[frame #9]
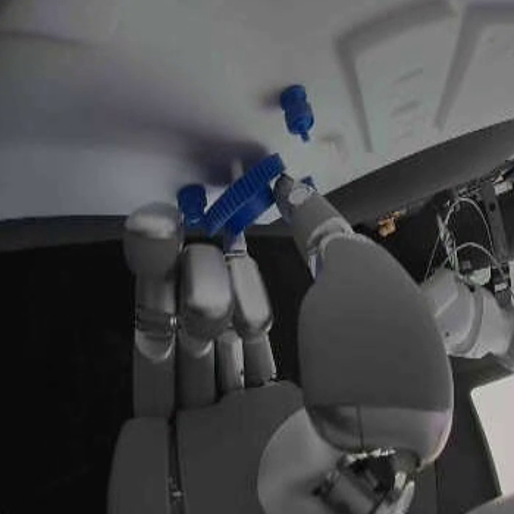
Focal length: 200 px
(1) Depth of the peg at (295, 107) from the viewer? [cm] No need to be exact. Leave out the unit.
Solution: 8
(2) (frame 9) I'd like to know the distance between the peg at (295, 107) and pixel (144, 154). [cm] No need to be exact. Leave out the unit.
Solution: 8
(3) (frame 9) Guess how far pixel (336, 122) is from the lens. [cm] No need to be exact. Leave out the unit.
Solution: 11
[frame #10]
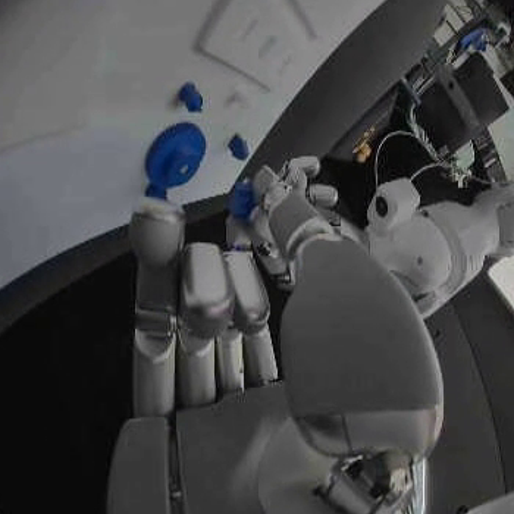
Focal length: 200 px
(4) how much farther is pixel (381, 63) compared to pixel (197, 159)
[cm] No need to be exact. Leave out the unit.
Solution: 10
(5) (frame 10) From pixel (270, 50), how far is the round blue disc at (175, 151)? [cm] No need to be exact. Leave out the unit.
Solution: 11
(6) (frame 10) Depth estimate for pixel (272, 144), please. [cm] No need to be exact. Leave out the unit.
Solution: 33
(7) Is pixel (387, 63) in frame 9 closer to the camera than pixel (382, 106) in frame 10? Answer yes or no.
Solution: Yes.
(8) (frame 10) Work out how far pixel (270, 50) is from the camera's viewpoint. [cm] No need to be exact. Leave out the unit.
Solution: 14
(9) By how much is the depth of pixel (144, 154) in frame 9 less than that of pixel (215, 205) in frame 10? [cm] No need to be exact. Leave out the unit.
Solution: 27
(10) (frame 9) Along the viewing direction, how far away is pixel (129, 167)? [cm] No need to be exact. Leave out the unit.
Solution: 10
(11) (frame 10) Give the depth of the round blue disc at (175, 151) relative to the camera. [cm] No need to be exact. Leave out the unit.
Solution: 16
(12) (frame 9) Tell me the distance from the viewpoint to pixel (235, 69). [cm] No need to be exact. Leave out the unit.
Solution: 7
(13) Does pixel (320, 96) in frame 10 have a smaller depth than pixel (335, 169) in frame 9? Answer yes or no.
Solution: No.
